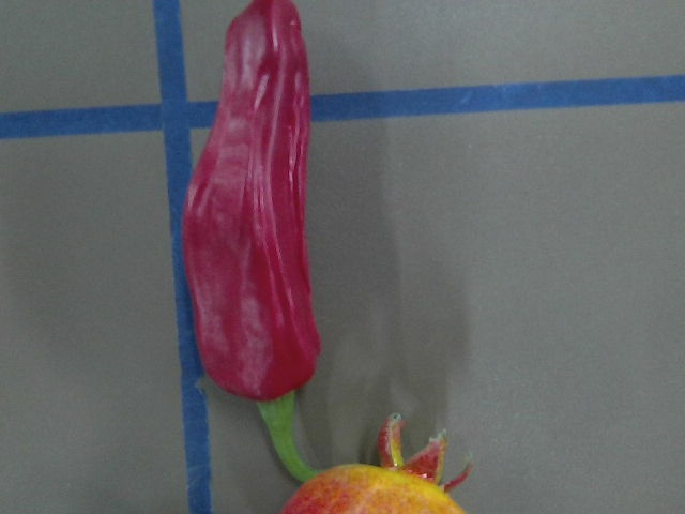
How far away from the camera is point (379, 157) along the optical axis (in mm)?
187

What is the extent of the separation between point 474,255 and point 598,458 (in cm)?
9.5

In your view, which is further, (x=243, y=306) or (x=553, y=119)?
(x=553, y=119)

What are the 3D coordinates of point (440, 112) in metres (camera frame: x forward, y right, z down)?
(0.186, 0.037, -0.054)

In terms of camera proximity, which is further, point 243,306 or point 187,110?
point 187,110

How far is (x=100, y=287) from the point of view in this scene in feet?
0.627

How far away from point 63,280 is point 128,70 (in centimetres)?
8.4

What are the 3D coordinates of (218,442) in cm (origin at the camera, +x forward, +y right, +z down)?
(19.5, -4.9, 7.4)

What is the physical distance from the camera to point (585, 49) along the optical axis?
18.4 cm

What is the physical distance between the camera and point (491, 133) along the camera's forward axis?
7.34 inches

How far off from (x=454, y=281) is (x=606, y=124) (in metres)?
0.082

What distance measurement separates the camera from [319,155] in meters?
0.188

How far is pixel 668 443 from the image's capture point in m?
0.194

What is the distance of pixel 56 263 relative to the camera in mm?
190

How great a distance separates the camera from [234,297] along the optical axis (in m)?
0.161

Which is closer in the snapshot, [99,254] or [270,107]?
[270,107]

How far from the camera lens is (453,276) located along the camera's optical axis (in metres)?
0.190

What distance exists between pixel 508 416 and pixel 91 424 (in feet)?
0.539

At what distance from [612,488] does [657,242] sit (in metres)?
0.099

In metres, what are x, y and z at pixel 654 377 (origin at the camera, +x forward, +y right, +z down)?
(0.192, 0.122, 0.048)
